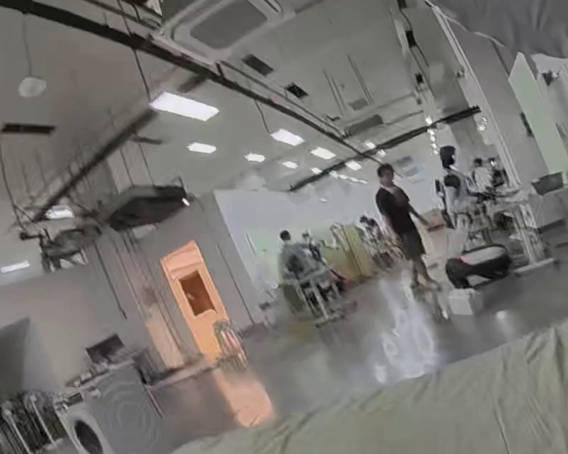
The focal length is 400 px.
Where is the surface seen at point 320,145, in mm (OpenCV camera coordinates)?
(689, -1643, 7995)

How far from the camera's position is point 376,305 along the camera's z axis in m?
5.485

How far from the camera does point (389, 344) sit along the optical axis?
3383mm

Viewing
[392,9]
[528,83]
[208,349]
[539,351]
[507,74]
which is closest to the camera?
[539,351]

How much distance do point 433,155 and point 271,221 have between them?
336.1 centimetres

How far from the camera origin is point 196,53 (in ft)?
12.480

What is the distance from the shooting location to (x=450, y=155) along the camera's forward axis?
414.7 cm

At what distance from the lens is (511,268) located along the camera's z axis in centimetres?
378.6

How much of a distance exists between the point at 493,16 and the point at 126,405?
3.219 meters

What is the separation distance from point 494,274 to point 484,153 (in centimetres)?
372.1

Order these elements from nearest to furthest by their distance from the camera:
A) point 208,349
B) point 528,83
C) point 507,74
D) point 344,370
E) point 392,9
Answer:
point 344,370 < point 528,83 < point 507,74 < point 392,9 < point 208,349

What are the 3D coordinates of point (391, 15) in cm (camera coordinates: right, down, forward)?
(183.1, -419.9, 705.4)

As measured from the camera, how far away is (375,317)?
4.736 m

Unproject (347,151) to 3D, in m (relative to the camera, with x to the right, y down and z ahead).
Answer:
(1.199, -1.502, 7.822)

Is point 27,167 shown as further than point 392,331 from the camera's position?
Yes

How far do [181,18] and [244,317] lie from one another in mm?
5533

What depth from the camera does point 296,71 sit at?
8.459m

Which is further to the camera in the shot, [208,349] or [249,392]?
[208,349]

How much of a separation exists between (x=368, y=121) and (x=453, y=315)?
533.3 cm

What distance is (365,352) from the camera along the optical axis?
11.391 feet

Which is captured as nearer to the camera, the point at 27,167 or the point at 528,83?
the point at 528,83

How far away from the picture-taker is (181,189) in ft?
26.614

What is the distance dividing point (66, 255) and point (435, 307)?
23.649 ft
